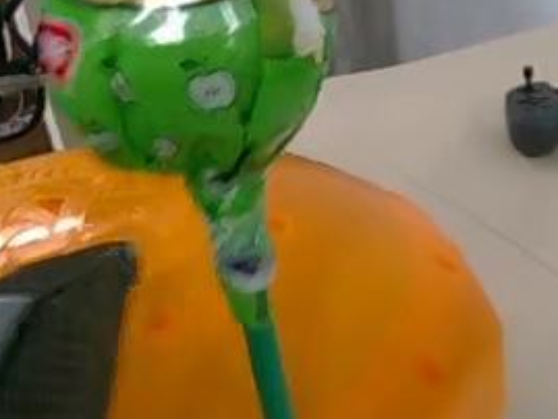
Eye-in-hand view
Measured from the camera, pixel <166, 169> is 82 mm away.
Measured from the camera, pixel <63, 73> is 80 mm away.
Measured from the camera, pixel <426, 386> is 121 mm away.
